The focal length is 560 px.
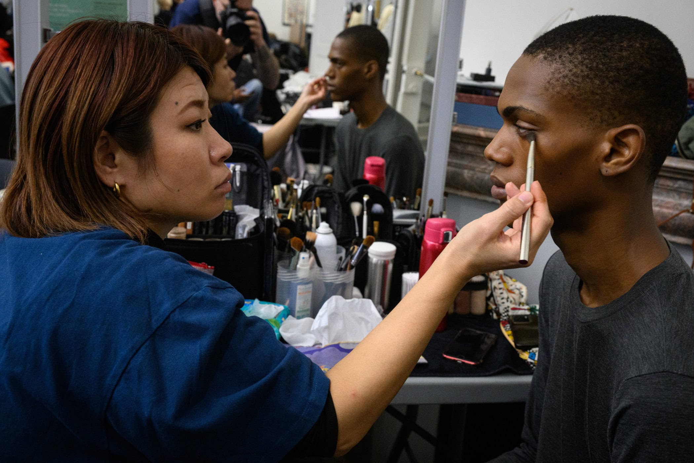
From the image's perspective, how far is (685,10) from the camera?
2.30m

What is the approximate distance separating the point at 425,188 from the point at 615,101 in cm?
105

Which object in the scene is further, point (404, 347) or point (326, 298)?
point (326, 298)

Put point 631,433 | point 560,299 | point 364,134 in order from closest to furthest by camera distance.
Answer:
1. point 631,433
2. point 560,299
3. point 364,134

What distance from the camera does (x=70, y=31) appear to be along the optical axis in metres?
0.74

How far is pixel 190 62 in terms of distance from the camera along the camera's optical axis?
0.83m

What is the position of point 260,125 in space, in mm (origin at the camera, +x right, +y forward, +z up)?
(-368, 2387, 454)

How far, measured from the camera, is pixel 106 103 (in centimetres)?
70

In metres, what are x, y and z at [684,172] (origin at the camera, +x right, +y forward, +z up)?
(1.31, 2.18, 0.23)

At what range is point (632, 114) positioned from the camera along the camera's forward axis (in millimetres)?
802

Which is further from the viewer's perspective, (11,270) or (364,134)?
(364,134)

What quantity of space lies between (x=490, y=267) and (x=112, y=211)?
0.52 metres

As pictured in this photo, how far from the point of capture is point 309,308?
4.56 ft

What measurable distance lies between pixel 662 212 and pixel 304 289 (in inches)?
65.1

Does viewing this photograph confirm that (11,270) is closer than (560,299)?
Yes

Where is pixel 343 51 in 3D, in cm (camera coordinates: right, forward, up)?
(-1, 224, 72)

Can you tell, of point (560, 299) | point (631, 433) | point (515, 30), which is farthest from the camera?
point (515, 30)

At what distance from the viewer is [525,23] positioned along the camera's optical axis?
261cm

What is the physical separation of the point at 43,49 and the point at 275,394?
0.54 m

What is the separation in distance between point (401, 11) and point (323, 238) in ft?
3.64

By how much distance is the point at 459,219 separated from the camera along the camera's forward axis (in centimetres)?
221

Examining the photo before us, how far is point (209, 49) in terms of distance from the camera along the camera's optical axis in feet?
6.31

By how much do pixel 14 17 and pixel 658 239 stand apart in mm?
1528
